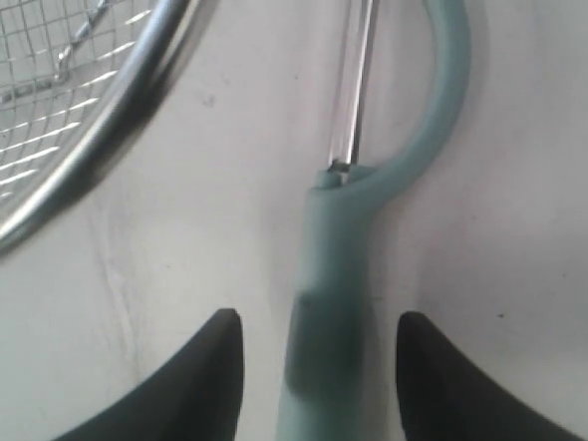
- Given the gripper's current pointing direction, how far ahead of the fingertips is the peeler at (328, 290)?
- 6 mm.
